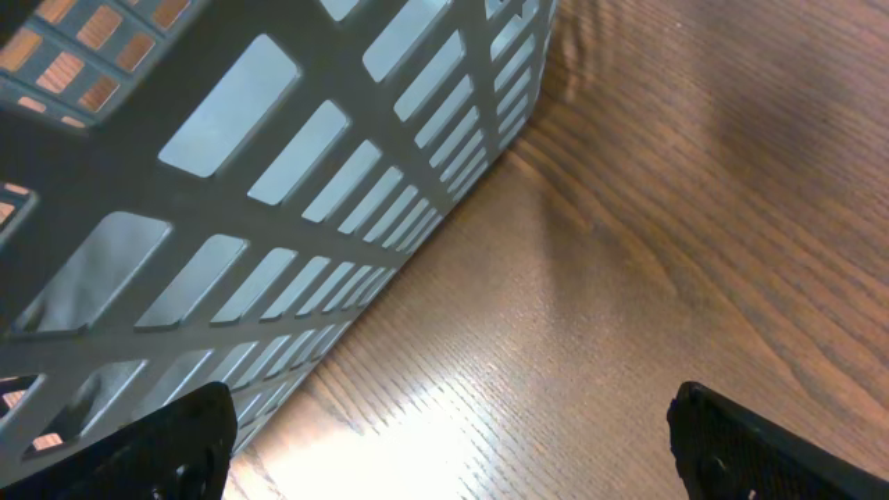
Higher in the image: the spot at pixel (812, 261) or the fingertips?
The spot at pixel (812, 261).
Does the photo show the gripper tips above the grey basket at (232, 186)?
No.
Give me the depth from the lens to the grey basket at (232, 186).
About 84 millimetres.
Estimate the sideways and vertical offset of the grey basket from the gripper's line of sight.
39 millimetres left / 46 millimetres up.
